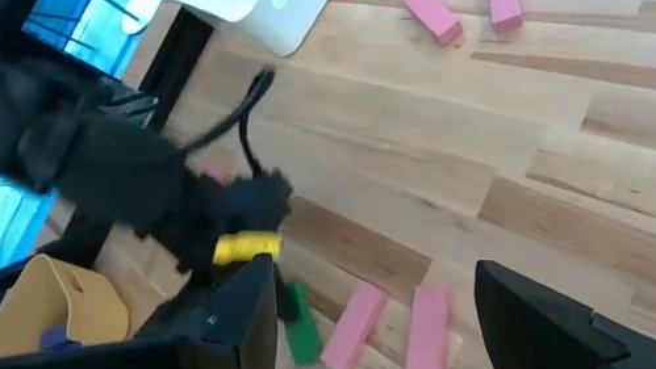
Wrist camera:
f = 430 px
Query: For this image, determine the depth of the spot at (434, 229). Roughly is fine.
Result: 35 centimeters
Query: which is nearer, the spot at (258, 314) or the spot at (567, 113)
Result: the spot at (258, 314)
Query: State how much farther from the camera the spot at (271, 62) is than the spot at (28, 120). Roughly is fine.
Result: 25 centimeters
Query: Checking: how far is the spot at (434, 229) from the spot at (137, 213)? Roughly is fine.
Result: 22 centimeters
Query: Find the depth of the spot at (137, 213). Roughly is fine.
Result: 25 centimeters
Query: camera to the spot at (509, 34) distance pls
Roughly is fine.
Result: 37 centimeters
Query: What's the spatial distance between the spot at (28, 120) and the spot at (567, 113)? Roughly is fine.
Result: 37 centimeters
